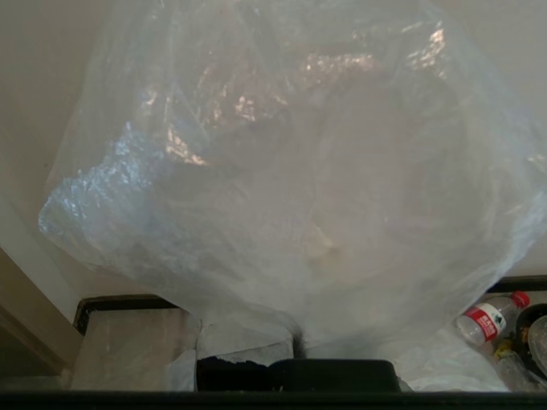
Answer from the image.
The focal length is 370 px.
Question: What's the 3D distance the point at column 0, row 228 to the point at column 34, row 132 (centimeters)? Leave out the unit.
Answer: 19.4

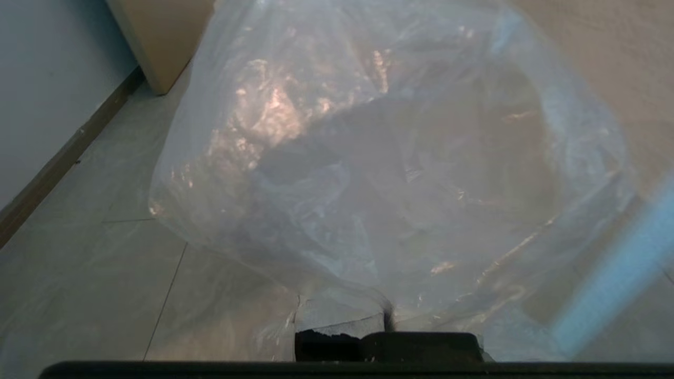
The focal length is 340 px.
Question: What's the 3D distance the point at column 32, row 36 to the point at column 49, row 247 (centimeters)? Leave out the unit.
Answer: 75.7

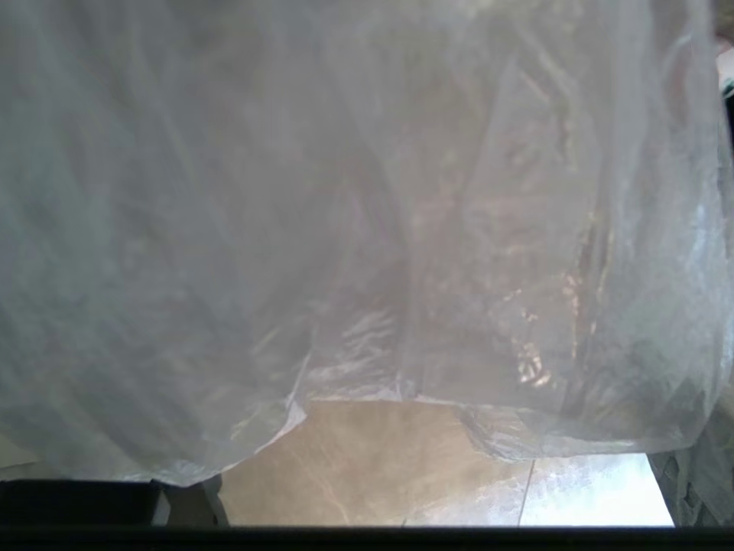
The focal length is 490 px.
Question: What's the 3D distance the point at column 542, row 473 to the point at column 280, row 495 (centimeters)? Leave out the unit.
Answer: 36.3

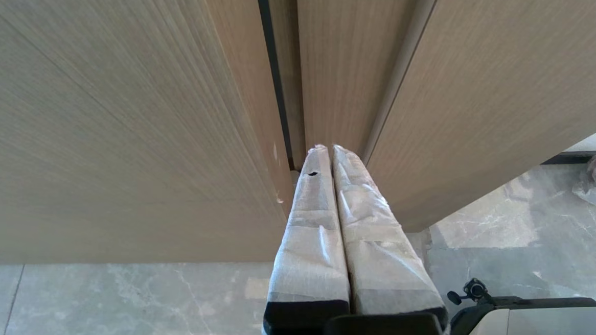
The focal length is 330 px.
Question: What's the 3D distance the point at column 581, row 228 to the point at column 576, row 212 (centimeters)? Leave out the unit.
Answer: 3.3

